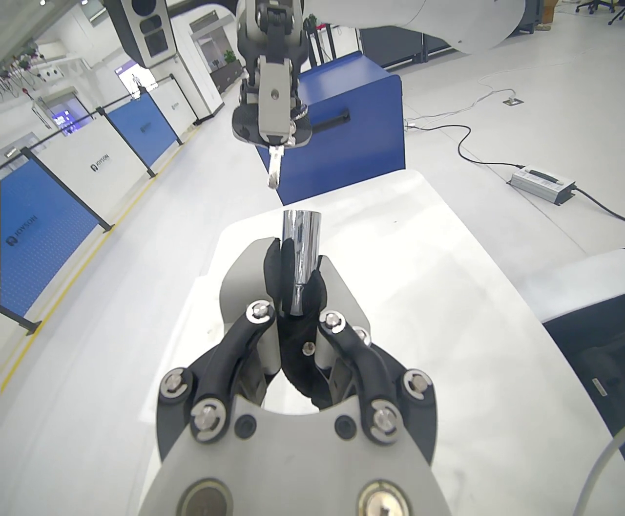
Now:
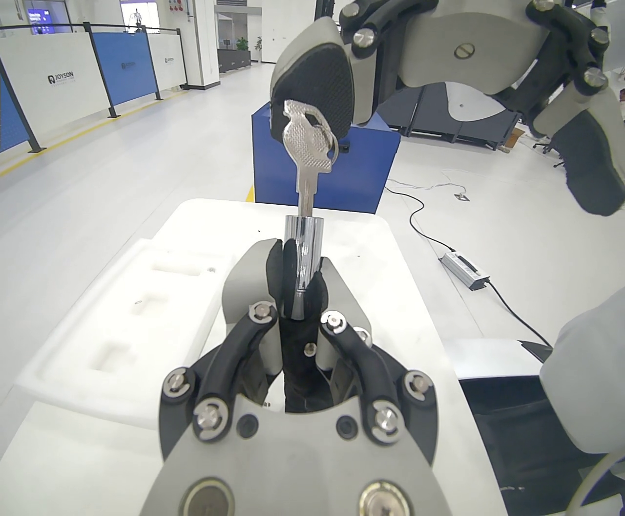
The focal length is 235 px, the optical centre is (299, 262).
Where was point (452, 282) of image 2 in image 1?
[531, 204]
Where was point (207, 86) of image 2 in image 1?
[214, 112]
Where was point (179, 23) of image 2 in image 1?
[169, 68]
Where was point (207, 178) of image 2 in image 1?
[242, 196]
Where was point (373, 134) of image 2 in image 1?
[368, 89]
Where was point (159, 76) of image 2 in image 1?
[173, 124]
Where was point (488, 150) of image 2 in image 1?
[525, 36]
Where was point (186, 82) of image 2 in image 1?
[197, 117]
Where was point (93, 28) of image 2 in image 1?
[106, 109]
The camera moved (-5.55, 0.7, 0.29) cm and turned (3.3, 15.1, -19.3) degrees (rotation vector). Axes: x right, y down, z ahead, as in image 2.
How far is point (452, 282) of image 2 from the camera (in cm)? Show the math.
In image 1: (531, 204)
Lens distortion: too large to triangulate
Depth ≈ 142.0 cm
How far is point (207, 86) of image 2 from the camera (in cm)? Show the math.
In image 1: (214, 112)
Lens distortion: too large to triangulate
Depth ≈ 526.7 cm
